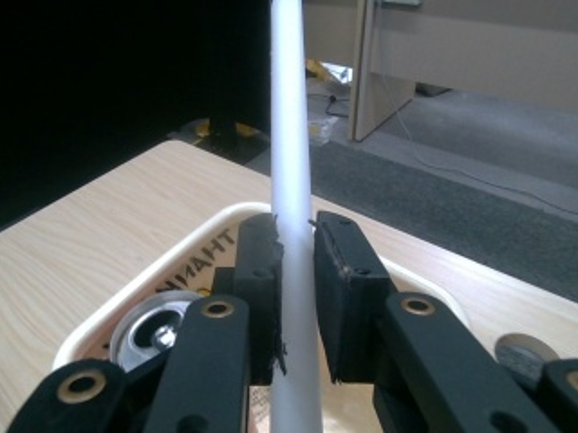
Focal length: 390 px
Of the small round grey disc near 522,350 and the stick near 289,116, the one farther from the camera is the small round grey disc.
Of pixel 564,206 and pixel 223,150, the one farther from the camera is pixel 223,150.
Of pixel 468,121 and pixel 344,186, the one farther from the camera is pixel 468,121.
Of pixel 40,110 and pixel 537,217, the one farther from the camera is pixel 537,217.
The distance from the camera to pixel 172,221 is 1.5 ft.
